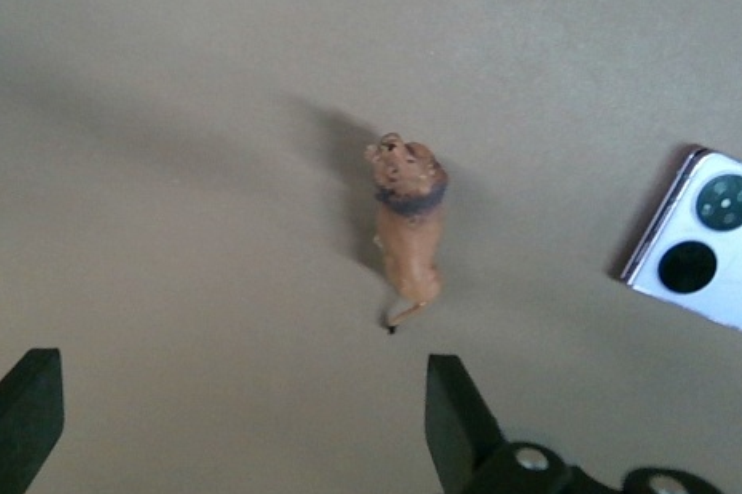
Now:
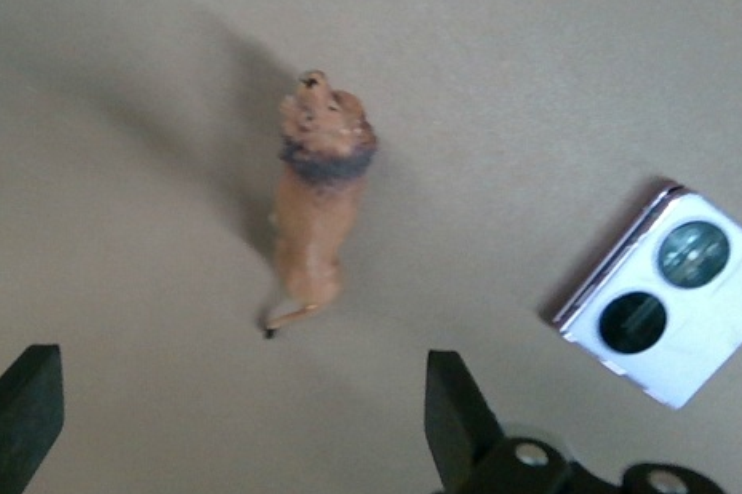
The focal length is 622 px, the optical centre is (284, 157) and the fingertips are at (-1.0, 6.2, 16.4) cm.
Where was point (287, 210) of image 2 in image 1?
[389, 235]
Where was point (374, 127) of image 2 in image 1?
[442, 159]
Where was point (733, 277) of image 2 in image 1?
out of view
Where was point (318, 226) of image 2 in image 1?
[415, 244]
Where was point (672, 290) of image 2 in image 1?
[714, 234]
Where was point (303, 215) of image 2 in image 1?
[402, 237]
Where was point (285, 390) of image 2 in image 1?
[413, 372]
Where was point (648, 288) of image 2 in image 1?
[693, 237]
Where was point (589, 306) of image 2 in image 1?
[647, 260]
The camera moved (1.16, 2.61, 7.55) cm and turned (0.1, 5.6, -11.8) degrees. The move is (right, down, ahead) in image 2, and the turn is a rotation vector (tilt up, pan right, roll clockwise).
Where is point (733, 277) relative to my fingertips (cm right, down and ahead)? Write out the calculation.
Same point in image 1: out of view, so can't triangulate
Depth by eye ~ 27.5 cm
Right of the camera ~ 20.1 cm
Down from the camera ~ 5.4 cm
Offset = (right, down, depth) - fingertips = (20.1, 5.4, 27.5) - (-1.0, 6.2, 16.4) = (21.1, -0.8, 11.1) cm
Between the fingers? no
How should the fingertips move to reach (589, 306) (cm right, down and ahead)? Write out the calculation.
Same point in image 1: (647, 260)
Lens distortion: small
Without the rotation = (647, 260) rotated by (-0.1, -5.6, 11.8) degrees = (543, 319)
Disparity in x = 543 - 589 = -46 px
Pixels from centre = 543 - 284 = 259 px
Depth = (focal length * move right - pixels from centre * move ahead) / disparity = (622 * 1.16 - 259 * 7.55) / (-46) = (721.52 - 1955.45) / (-46) = -1233.93 / (-46) = 26.8 cm
Right of the camera = (x - centre x) * depth / focal length = (589 - 284) * 26.8 / 622 = 13.1 cm
Down from the camera = (y - centre y) * depth / focal length = (306 - 157) * 26.8 / 622 = 6.4 cm
Offset = (right, down, depth) - fingertips = (13.1, 6.4, 26.8) - (-1.0, 6.2, 16.4) = (14.1, 0.2, 10.4) cm
Between the fingers? no
